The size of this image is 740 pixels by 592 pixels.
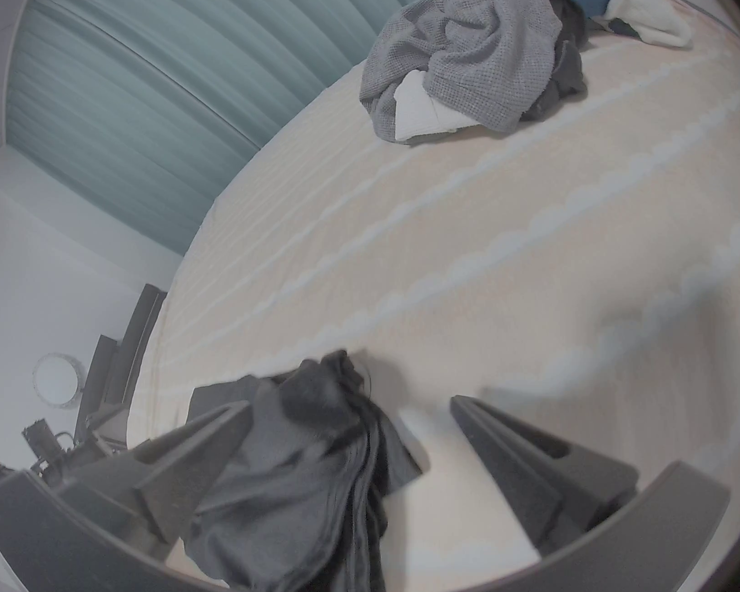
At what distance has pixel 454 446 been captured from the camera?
104mm

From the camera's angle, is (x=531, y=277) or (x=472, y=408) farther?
(x=531, y=277)

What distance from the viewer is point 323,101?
0.69 m

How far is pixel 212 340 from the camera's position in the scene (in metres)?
0.32

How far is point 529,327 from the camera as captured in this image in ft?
0.35

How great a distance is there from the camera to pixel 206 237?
30.99 inches

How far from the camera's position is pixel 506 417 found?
7.4cm

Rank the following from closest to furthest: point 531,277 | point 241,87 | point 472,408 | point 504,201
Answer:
point 472,408, point 531,277, point 504,201, point 241,87

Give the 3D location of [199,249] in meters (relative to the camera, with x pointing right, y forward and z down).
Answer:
(-0.660, 0.767, -0.177)

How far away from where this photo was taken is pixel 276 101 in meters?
1.05

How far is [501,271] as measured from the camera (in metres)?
0.13

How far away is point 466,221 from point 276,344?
0.20 metres

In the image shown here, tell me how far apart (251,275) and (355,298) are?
222 millimetres

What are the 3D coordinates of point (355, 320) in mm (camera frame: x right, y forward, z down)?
(-11, 174, 18)

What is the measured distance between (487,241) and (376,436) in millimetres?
133

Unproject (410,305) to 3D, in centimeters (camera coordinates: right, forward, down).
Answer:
(2.7, 15.3, 0.6)

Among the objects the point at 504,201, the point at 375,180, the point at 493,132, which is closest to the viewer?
the point at 504,201

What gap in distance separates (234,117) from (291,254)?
150.7 cm

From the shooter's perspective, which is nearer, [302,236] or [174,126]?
[302,236]

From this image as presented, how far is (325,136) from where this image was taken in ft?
1.39

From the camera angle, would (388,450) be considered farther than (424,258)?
No

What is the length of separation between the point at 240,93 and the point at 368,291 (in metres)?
1.59

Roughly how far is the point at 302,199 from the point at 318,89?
1.24m
